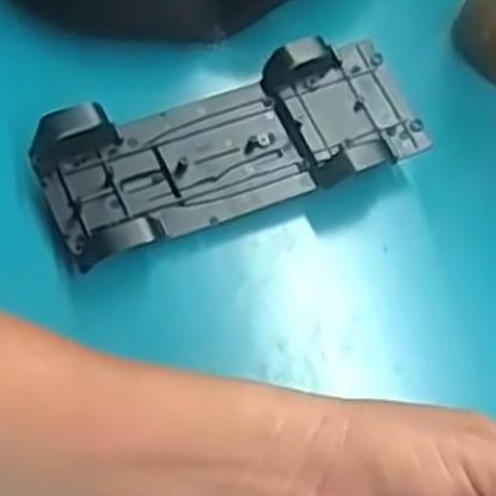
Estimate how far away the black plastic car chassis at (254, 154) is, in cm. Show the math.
Opposite edges: (43, 197), (392, 77)
Real size: about 18.6 cm
Size in pixels = sqrt((392 - 43)^2 + (197 - 77)^2) = 369 px
Focal length: about 890 px
Depth = focal length * real size / size in pixels = 890 * 18.6 / 369 = 44.9 cm
